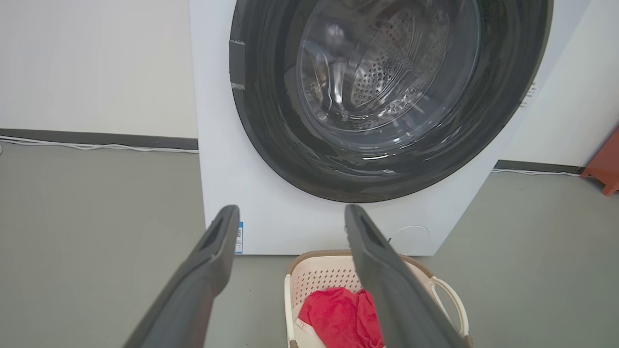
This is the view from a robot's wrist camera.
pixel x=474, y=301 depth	27.5 in
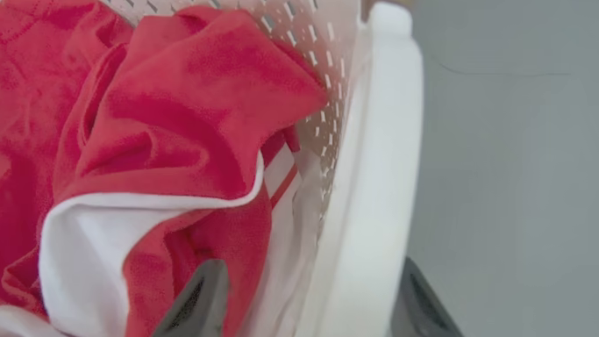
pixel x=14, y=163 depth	7.4 in
